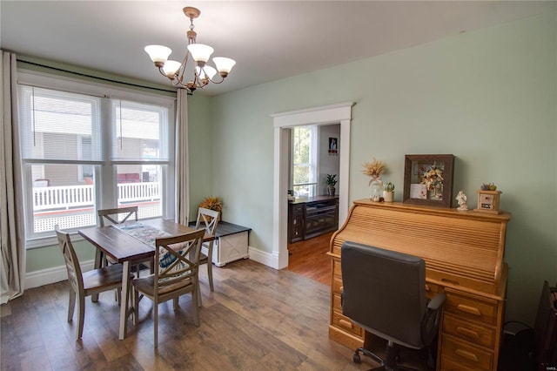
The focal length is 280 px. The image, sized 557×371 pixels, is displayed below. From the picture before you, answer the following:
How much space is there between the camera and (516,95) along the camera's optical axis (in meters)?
2.15

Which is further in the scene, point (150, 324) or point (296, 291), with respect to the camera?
point (296, 291)

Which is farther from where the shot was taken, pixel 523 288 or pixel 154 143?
pixel 154 143

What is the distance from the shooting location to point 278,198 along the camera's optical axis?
12.9 feet

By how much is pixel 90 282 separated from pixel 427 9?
3456 mm

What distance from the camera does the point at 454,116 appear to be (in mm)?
2436

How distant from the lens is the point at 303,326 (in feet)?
8.44

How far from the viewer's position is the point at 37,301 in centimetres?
292

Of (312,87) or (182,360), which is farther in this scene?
(312,87)

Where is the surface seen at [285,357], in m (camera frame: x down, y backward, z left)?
(1.34, -2.16, -0.06)

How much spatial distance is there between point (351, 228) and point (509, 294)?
1.35m

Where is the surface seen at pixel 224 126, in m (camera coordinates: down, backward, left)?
(-0.98, -4.62, 0.89)

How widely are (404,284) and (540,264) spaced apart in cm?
137

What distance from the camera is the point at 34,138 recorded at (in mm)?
3199

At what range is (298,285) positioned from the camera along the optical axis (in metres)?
3.45

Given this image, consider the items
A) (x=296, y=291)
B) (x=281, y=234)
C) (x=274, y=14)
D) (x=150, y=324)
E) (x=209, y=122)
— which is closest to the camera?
(x=274, y=14)

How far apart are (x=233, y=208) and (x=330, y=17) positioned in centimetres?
318

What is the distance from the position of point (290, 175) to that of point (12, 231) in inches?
163

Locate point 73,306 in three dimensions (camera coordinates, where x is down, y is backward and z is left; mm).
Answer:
(1110, -2537, 1873)

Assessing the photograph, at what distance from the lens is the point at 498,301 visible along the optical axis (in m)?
1.66

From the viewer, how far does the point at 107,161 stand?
3717mm

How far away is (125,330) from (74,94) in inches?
112

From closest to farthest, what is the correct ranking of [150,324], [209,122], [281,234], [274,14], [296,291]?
[274,14] → [150,324] → [296,291] → [281,234] → [209,122]
